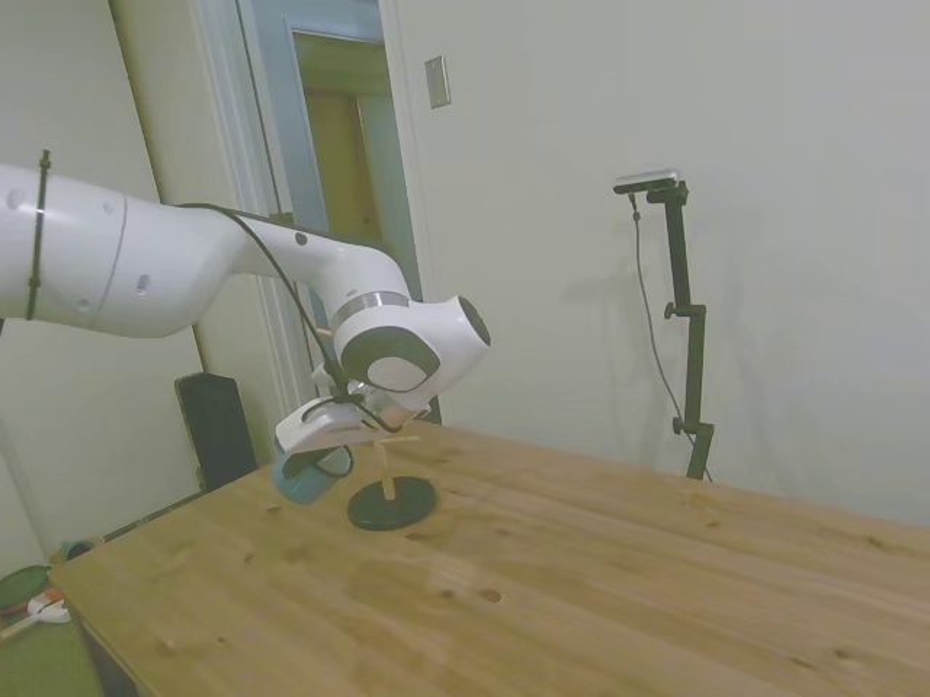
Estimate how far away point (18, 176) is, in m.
0.386
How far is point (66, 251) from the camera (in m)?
0.389
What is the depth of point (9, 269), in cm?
37.5
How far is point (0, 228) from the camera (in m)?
0.369
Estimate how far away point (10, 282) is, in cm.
37.8
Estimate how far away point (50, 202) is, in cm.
38.7
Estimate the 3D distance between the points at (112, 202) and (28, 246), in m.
0.064
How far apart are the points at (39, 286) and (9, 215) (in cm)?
4.8
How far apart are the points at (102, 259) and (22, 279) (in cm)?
4.8
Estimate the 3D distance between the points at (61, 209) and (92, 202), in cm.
2.1
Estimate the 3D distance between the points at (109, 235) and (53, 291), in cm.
5.3
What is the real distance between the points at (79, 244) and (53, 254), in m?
0.017
